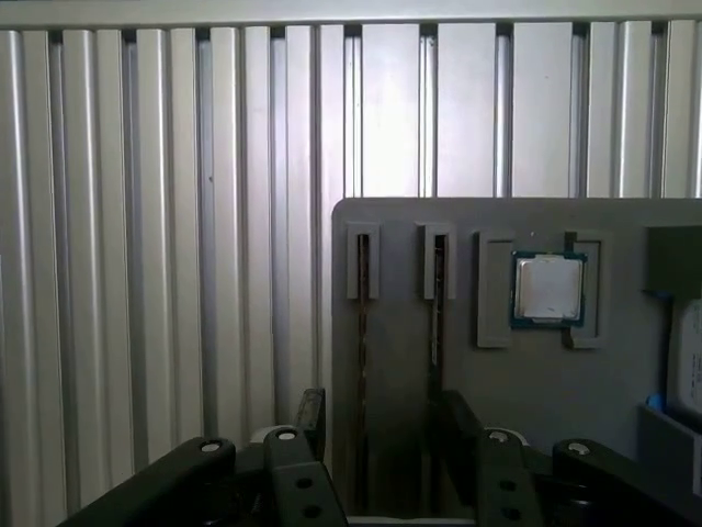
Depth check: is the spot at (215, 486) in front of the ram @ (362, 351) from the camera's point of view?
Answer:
yes
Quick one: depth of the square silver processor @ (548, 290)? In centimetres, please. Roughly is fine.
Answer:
about 21 cm
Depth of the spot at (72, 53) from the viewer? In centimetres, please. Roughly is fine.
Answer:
about 23 cm
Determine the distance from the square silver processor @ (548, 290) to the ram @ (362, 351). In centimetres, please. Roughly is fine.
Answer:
about 10 cm
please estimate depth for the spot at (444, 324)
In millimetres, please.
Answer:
about 220 mm
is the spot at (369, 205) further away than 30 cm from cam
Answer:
no
